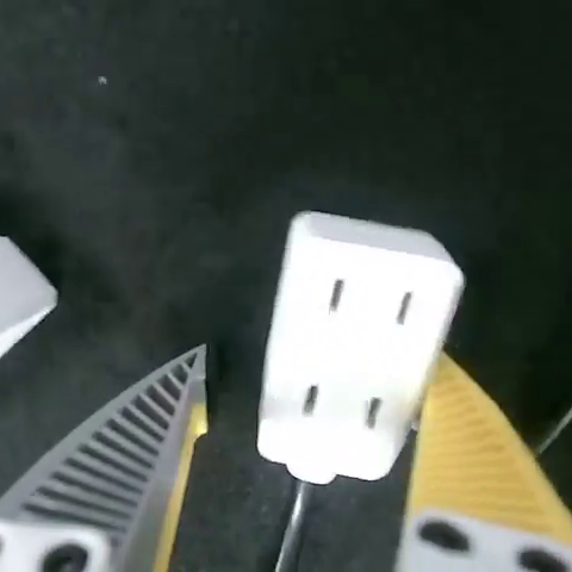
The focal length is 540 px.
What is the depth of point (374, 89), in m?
0.11
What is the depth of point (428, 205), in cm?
11.4
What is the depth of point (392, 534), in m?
0.14
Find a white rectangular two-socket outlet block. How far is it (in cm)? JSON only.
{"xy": [368, 291], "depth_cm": 9.2}
